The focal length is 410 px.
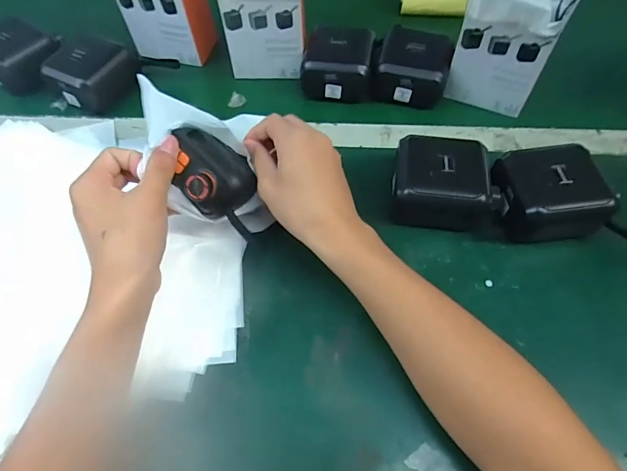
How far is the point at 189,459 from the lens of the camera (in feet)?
1.079

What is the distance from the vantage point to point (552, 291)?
388 millimetres

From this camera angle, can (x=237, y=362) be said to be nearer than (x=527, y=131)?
Yes

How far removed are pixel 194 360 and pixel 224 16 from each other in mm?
392

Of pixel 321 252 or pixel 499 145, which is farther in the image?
pixel 499 145

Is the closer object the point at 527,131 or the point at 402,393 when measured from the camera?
the point at 402,393

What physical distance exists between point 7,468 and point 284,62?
1.634 ft

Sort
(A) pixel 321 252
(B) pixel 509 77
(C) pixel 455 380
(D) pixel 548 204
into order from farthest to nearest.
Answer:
(B) pixel 509 77
(D) pixel 548 204
(A) pixel 321 252
(C) pixel 455 380

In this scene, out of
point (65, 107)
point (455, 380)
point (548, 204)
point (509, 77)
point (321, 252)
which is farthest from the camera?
point (65, 107)

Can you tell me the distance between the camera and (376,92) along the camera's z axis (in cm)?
52.9

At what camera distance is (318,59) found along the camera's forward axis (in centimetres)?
51.4

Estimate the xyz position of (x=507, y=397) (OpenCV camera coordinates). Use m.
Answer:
(0.130, 0.108, 0.276)

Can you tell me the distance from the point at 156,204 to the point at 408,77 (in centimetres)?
33.6

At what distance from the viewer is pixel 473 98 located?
0.523 m

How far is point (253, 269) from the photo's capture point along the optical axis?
41.5 cm

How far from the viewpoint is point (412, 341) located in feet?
1.037

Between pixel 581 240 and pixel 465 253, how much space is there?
0.362 ft

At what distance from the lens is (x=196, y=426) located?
0.342 metres

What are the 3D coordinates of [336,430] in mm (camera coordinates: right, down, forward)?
(19, 161, 342)

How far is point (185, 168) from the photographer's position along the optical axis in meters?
0.372

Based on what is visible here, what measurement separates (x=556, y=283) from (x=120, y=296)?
383 millimetres

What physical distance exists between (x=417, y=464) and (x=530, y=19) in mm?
429

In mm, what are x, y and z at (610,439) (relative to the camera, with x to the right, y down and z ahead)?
(236, 162, 329)
